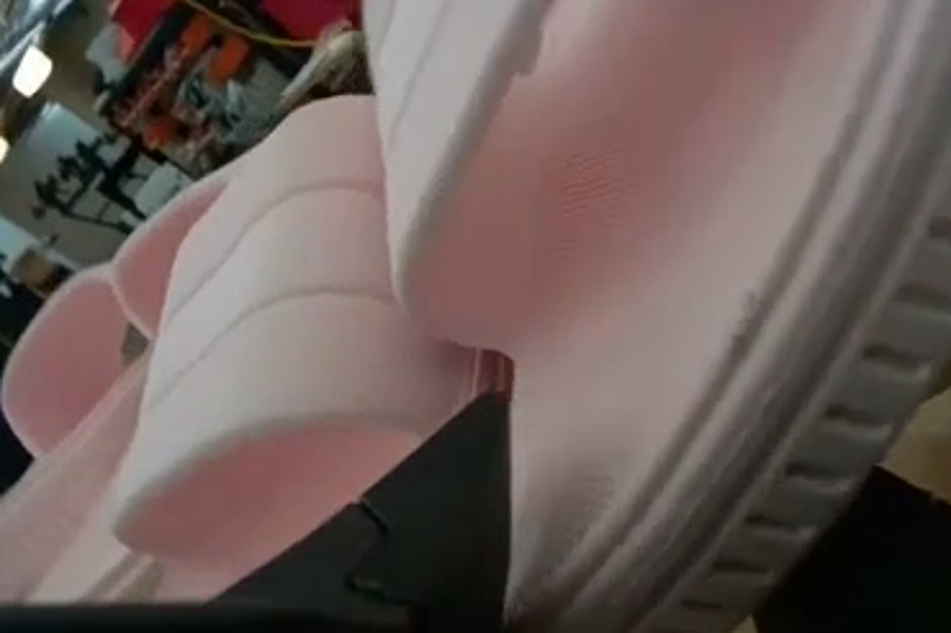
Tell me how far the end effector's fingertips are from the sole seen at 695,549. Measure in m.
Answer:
0.04 metres
